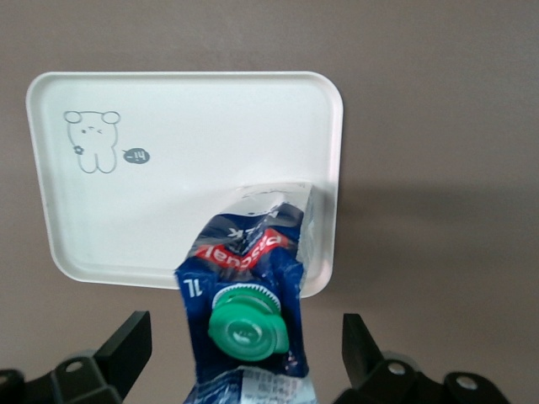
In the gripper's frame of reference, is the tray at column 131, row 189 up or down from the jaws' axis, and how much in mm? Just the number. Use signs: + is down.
-53
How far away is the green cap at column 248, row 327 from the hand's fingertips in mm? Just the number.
25
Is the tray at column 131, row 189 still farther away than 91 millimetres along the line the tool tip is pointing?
Yes
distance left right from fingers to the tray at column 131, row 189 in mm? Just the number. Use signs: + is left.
+136
